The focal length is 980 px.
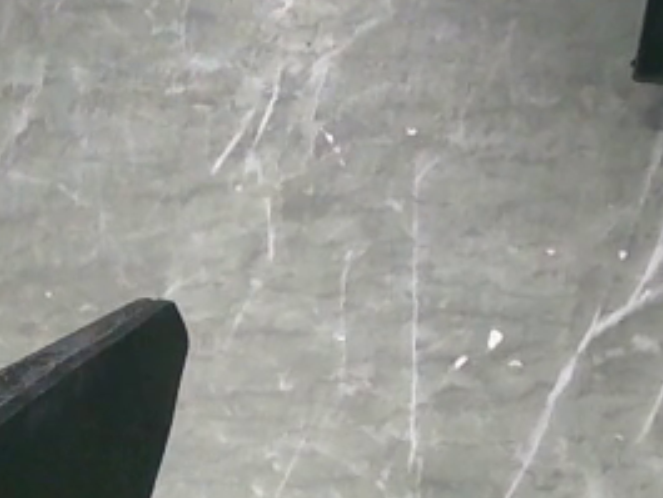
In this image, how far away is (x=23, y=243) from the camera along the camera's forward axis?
1.103ft

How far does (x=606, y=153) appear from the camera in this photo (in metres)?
0.307

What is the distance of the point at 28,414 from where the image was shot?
0.114m

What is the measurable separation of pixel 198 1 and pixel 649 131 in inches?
6.07

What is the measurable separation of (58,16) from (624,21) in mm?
187

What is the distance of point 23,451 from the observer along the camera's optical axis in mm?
113

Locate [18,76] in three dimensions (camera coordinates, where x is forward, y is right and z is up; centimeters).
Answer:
(33.9, -10.2, 5.7)

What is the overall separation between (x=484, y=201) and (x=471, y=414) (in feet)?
0.223

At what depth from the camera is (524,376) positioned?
309mm

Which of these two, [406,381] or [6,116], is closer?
[406,381]

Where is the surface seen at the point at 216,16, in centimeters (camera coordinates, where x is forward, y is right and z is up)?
(32.9, -3.7, 7.7)

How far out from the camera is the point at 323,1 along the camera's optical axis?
0.324 meters

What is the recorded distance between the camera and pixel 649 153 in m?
0.305

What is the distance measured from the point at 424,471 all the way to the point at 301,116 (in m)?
0.121

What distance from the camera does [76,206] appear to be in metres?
0.334

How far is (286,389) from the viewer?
1.052 feet

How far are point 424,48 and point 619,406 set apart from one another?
0.431ft

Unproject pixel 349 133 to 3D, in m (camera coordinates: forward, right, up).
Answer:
(0.321, 0.006, 0.038)

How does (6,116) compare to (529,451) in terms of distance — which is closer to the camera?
(529,451)

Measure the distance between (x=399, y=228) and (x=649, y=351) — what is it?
0.089 metres

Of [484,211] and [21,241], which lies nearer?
[484,211]
